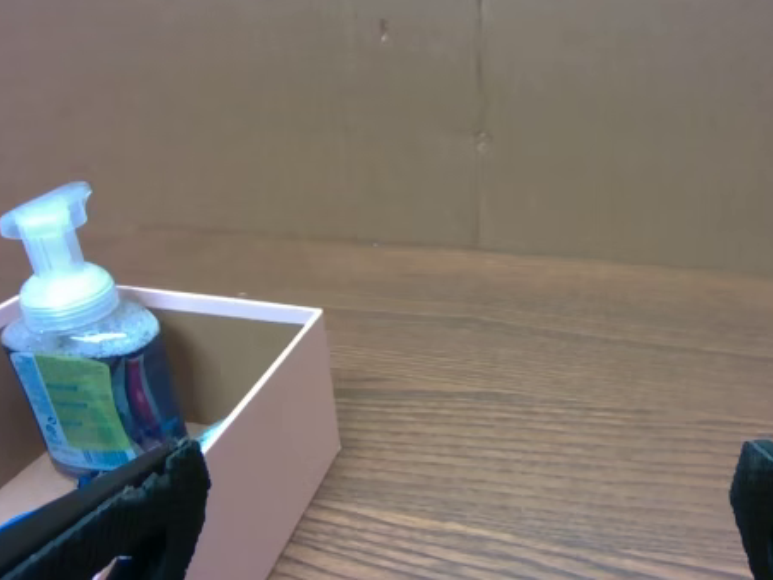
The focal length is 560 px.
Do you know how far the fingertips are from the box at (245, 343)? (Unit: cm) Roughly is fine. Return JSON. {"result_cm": 27}
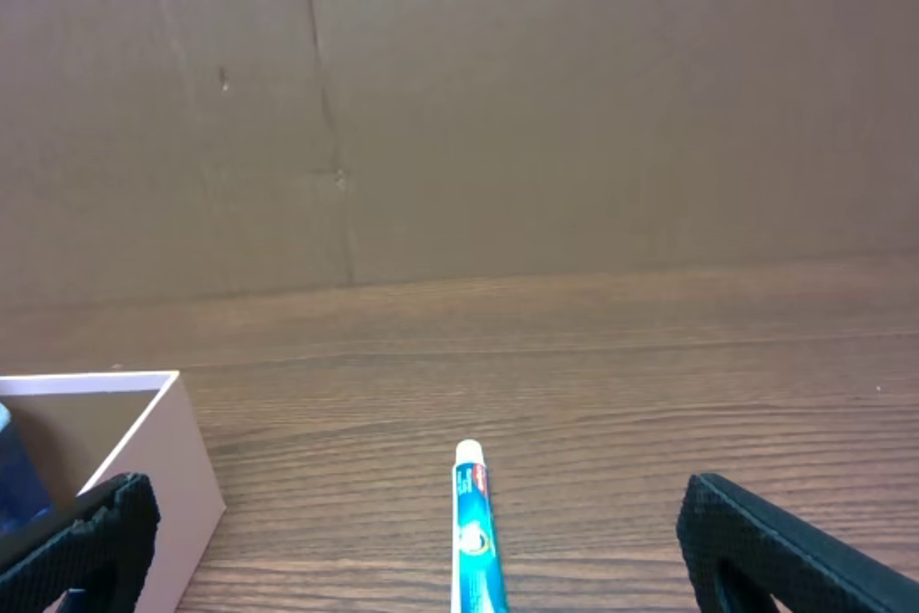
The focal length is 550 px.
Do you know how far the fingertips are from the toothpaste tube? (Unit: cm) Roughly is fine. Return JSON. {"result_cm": 21}
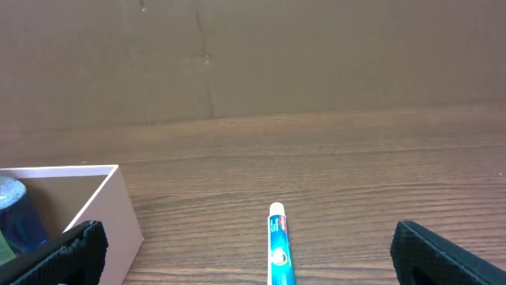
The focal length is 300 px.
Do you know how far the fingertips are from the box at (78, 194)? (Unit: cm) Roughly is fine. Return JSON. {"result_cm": 30}
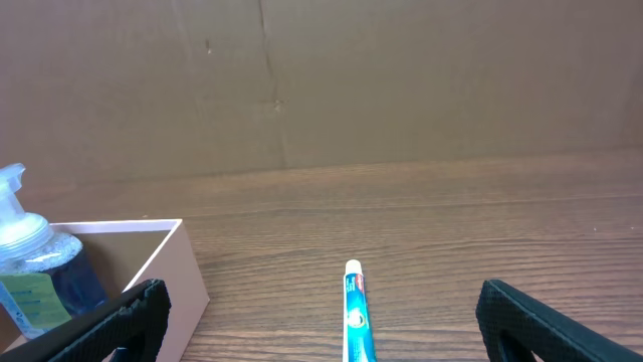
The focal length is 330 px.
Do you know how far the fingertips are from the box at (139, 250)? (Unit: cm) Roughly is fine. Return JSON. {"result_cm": 30}
